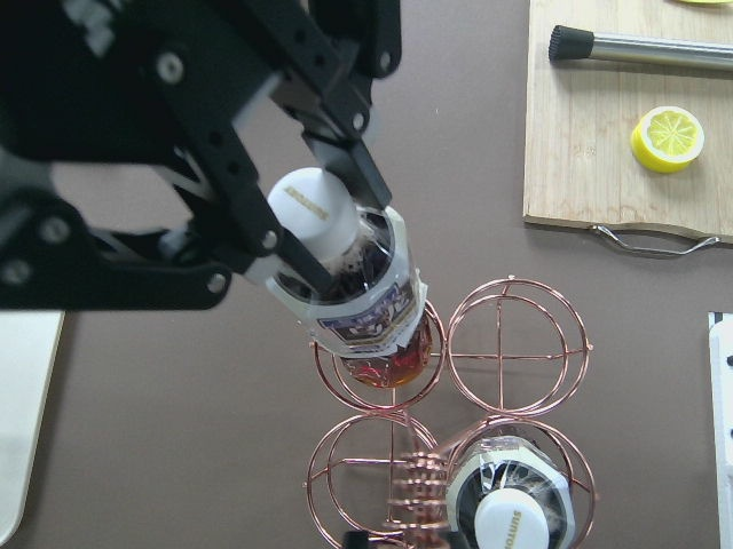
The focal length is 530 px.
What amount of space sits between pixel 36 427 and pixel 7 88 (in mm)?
445

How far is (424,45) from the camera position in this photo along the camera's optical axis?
0.558 meters

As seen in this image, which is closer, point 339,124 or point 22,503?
point 339,124

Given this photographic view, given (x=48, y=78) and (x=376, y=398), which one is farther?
(x=376, y=398)

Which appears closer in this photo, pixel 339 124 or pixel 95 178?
pixel 339 124

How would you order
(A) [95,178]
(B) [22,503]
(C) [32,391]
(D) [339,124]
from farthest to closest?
(A) [95,178], (C) [32,391], (B) [22,503], (D) [339,124]

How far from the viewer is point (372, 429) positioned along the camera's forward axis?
0.453m

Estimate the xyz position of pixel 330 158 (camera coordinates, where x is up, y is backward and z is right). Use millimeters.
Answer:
(47, -208, -14)

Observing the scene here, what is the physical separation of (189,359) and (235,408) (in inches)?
2.40

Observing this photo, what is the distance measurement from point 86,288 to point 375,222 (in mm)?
146

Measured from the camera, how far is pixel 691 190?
19.31 inches

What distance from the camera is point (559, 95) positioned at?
525 mm

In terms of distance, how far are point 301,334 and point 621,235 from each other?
30.8cm

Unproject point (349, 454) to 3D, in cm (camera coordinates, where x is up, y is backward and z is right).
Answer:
(-14.9, -44.8, -1.4)

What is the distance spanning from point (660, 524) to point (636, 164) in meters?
0.315

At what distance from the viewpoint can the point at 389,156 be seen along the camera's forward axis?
1.716ft

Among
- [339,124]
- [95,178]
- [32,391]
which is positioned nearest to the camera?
[339,124]

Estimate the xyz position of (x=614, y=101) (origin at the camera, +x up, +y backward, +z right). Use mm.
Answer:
(173, -522, 243)

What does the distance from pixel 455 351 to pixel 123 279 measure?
37.6cm

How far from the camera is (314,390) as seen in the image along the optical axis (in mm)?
462

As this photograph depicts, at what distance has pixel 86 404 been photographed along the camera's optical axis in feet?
1.519

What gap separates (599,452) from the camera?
0.444 metres

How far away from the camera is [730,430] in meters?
0.437
